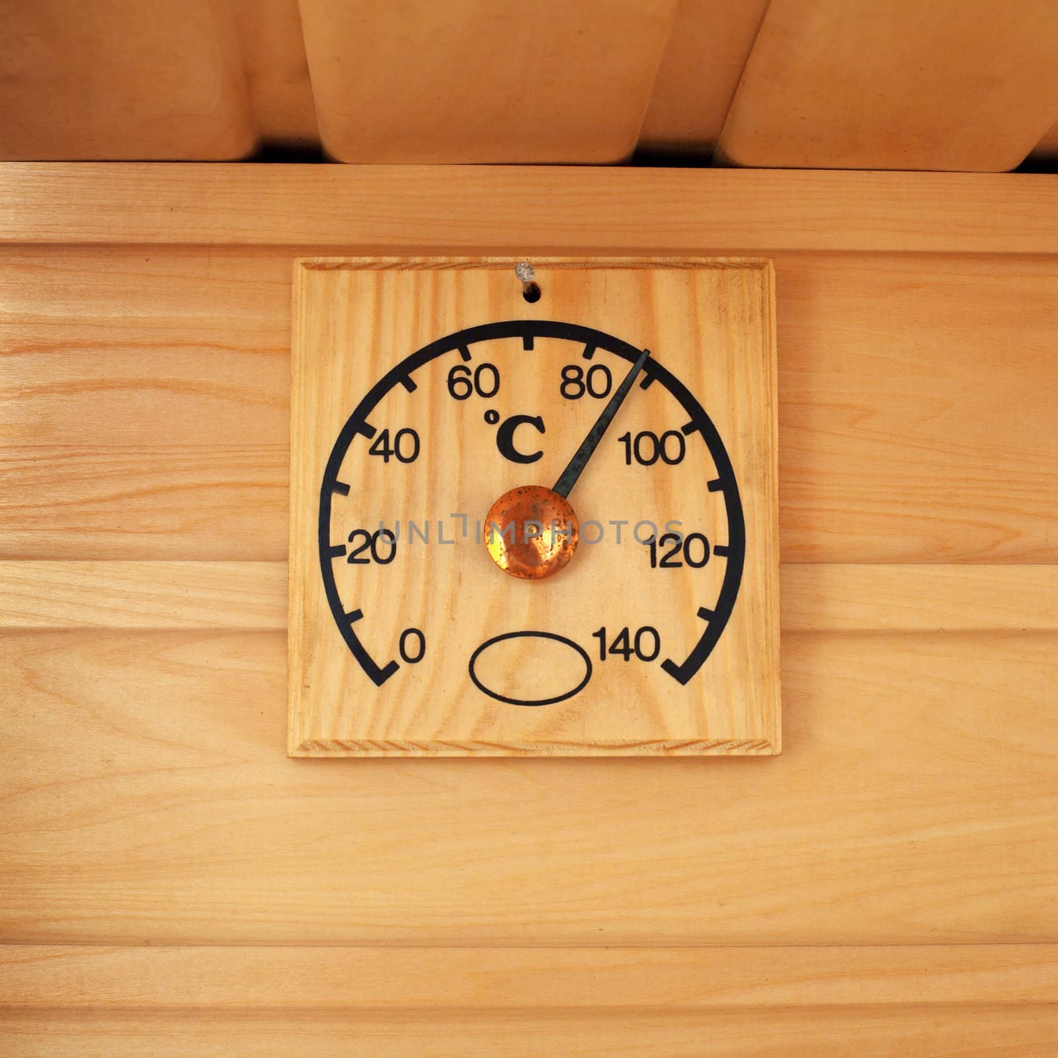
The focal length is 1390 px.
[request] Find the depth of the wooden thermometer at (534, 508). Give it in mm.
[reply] The camera is 448 mm from the wooden thermometer at (534, 508).
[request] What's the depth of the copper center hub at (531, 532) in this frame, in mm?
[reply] It's about 445 mm away.
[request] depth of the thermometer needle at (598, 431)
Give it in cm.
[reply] About 45.6 cm.
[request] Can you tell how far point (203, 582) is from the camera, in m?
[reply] It's 0.463 m away.
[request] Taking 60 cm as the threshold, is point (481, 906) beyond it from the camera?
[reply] no
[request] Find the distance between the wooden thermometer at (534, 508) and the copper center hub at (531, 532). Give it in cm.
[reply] approx 0.8 cm
